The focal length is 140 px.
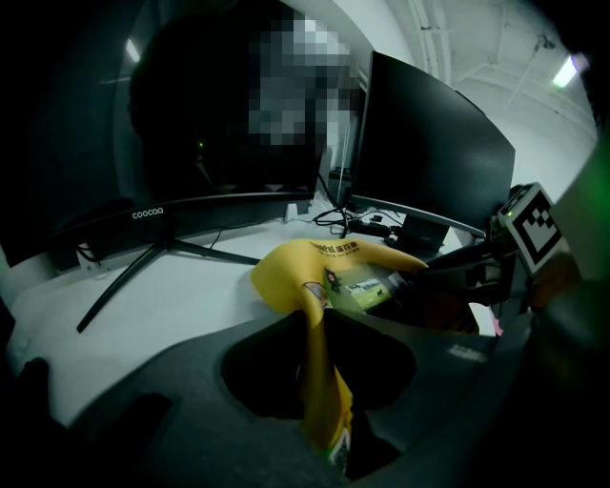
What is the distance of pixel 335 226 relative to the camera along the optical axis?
461 millimetres

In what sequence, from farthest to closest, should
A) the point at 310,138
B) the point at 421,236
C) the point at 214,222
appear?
the point at 421,236 → the point at 214,222 → the point at 310,138

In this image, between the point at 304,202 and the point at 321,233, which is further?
the point at 304,202

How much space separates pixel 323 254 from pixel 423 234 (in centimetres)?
34.7

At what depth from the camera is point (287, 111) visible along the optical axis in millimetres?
180

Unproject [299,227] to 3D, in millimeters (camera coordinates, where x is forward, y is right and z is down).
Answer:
(420, -21, -42)

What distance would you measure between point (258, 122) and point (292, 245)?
0.18 metres

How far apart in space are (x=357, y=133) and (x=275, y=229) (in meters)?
1.48

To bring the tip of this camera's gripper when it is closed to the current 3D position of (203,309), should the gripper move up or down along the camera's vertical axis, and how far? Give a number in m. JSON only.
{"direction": "down", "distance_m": 0.031}

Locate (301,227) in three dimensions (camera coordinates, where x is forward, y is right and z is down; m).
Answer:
(0.422, -0.016, -0.043)

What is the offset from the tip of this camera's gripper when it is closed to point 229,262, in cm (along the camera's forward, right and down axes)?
(12.3, -14.4, -1.7)

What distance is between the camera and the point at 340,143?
1.13m

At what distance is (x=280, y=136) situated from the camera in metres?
0.20

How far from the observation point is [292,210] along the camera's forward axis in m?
0.43

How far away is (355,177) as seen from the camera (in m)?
0.24

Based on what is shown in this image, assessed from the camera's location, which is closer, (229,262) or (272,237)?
(229,262)

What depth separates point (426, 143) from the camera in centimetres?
19.6

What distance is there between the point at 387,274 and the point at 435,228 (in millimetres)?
296

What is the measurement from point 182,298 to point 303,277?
0.17m

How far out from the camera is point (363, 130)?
20.5 centimetres

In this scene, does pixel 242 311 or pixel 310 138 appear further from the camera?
pixel 310 138

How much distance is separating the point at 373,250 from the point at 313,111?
0.26 meters

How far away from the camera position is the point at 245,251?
0.27 metres

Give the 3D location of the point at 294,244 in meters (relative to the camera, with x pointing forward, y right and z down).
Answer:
(0.180, -0.015, 0.004)

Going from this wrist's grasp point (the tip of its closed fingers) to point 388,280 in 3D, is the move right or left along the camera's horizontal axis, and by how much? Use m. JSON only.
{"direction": "right", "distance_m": 0.105}

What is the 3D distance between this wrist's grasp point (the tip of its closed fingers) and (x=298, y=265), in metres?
0.05

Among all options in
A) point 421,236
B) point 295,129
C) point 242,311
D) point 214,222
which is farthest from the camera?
point 421,236
